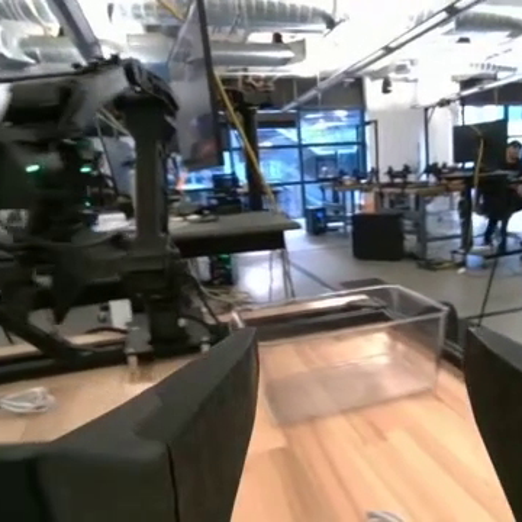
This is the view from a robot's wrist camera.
I need the approach-axis distance from the fingertips to the box at pixel column 318, row 374.
(A) 358 mm
(B) 252 mm

A

Left of the end effector or right of it, where's the box at pixel column 318, row 374?
(A) left
(B) right

A

Along the gripper frame's vertical axis, how far is the box at pixel column 318, row 374 from where the gripper points?
(A) up by 248 mm
(B) down by 248 mm

B

